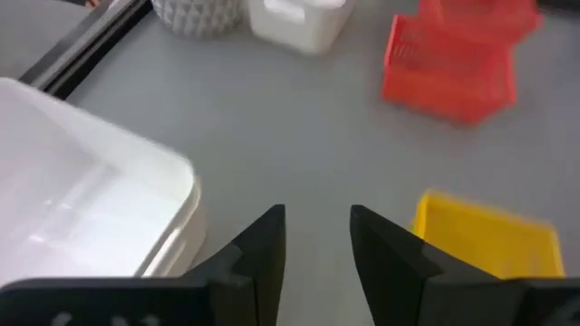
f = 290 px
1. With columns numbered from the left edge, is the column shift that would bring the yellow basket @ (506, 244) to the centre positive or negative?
negative
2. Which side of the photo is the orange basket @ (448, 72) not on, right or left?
left
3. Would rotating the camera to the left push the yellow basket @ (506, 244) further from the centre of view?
yes
